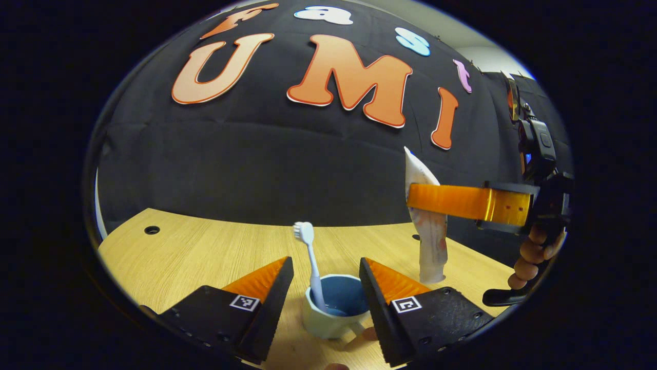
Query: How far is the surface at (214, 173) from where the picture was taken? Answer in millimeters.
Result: 391
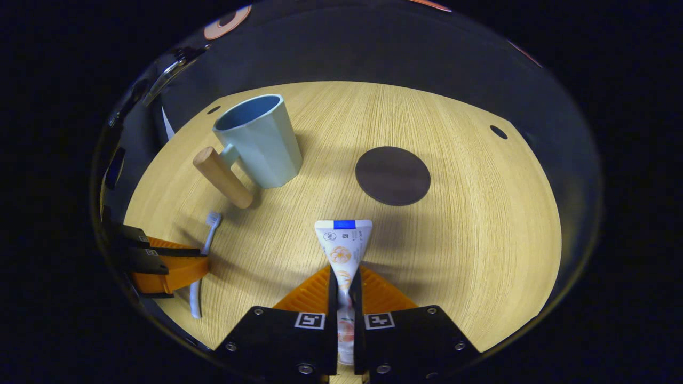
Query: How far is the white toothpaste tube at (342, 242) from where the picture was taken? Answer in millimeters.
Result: 126
